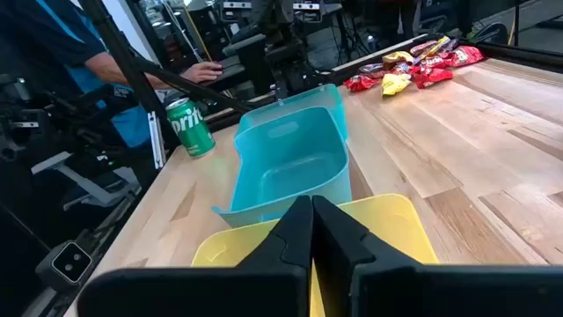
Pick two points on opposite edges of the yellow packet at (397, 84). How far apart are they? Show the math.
Real span ≈ 4.9 cm
Edge pixels: (382, 84), (407, 84)
Apparent span = 407 − 382 = 25 px
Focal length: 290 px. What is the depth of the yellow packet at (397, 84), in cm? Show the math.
Distance from the camera = focal length × real span / apparent span = 290 × 4.9 / 25 = 56.8 cm
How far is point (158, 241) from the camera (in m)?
0.412
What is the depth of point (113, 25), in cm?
63.4
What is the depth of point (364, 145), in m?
0.436
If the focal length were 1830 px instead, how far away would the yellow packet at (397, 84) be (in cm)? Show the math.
Distance from the camera = focal length × real span / apparent span = 1830 × 4.9 / 25 = 358.7 cm
